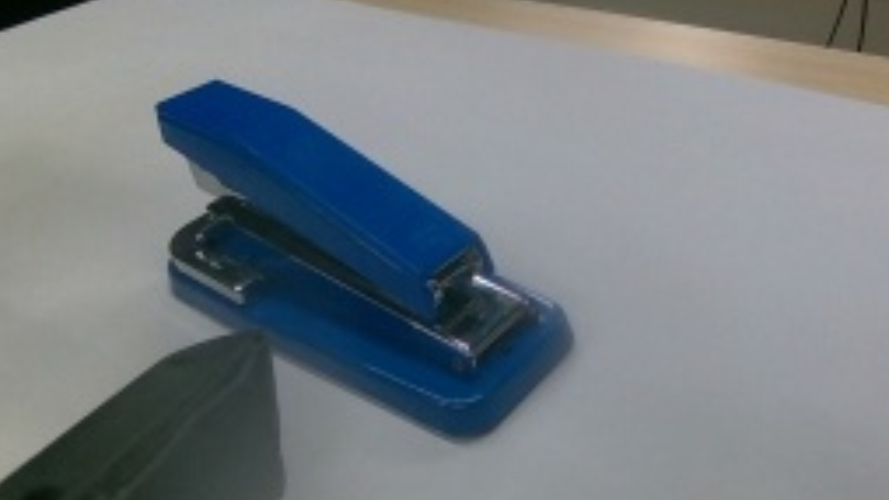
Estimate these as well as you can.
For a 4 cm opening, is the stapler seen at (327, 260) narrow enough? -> No
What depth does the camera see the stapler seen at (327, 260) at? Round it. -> ~8 in
